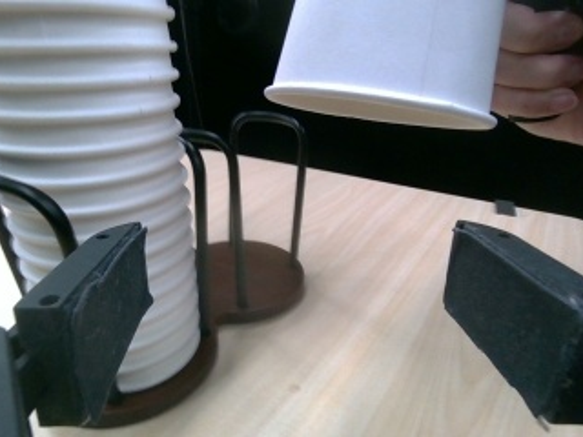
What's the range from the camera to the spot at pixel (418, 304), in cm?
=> Roughly 30.6cm
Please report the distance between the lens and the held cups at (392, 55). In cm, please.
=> Roughly 12.3cm
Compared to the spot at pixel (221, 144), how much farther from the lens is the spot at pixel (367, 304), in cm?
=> Roughly 7.6cm
